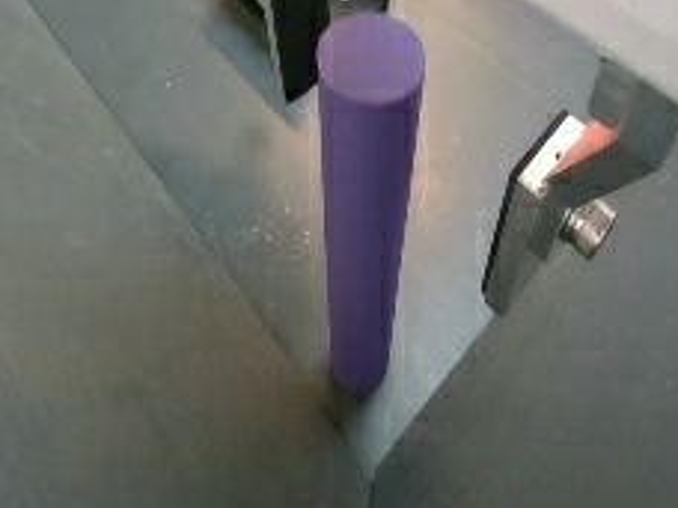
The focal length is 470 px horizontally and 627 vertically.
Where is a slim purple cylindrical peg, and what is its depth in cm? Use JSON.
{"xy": [370, 66], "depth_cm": 13.2}
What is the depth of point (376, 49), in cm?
13.5
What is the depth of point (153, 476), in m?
0.151
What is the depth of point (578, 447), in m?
0.162
